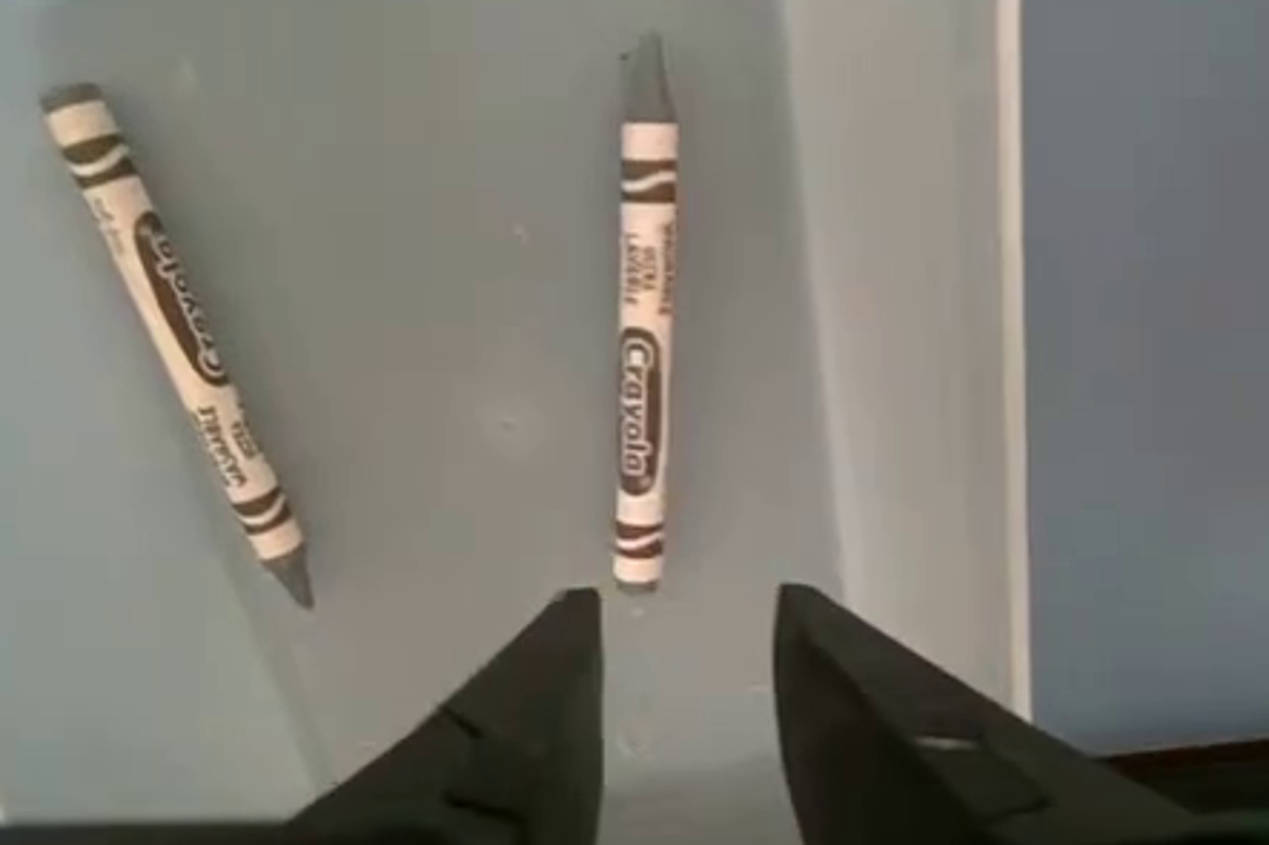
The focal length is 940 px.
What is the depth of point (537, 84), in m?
0.142
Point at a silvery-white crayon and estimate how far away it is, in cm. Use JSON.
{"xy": [87, 136], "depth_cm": 13.7}
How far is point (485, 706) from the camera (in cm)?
7.3
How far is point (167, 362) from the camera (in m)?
0.151
